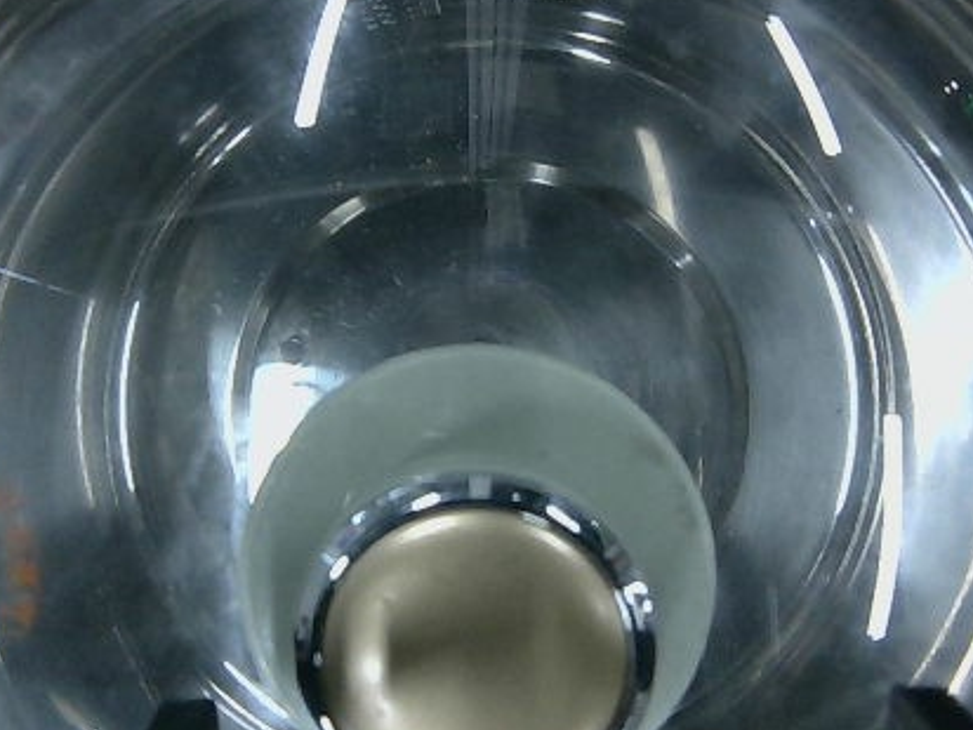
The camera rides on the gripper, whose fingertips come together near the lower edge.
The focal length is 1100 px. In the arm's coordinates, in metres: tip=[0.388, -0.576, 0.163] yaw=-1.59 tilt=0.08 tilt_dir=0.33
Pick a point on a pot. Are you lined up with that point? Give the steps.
Pot: pixel (488, 300)
Going straight down, the gripper lands at: (544, 716)
Error right in the image: about -0.008 m
Error up in the image: about 0.059 m
Image right, in the arm's axes = (cos(yaw), sin(yaw)) = (cos(-1.59), sin(-1.59)) = (-0.019, -1.000)
Image up, in the arm's axes = (-sin(yaw), cos(yaw)) = (1.000, -0.019)
Move = error right * image right + error up * image up = -0.008 * (-0.019, -1.000) + 0.059 * (1.000, -0.019) = (0.059, 0.007) m
Target = tip + move = (0.388, -0.576) + (0.059, 0.007) = (0.447, -0.569) m
Distance to move = sqrt(0.059^2 + 0.007^2) = 0.059 m
Lined up (within 0.02 m)? 0.059 >= 0.02, so no
